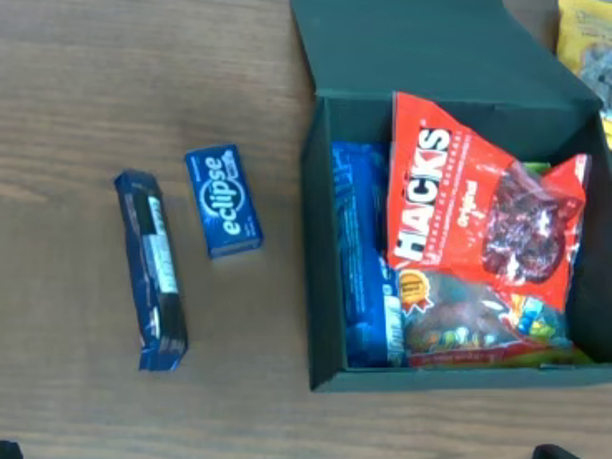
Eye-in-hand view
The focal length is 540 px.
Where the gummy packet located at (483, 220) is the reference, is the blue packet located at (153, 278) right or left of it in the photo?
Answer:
left
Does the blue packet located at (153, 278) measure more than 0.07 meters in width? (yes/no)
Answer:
No.
